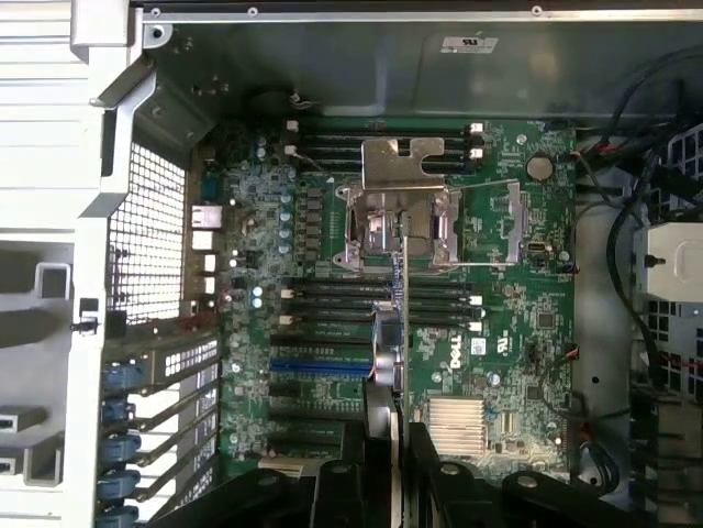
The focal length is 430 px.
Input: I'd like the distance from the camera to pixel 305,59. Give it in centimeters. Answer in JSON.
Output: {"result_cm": 27.4}
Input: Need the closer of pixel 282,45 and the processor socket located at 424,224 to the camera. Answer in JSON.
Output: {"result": "pixel 282,45"}
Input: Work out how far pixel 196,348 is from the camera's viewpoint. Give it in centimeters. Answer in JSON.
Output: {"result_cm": 31.1}
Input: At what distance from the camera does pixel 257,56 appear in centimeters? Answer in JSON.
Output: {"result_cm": 26.9}
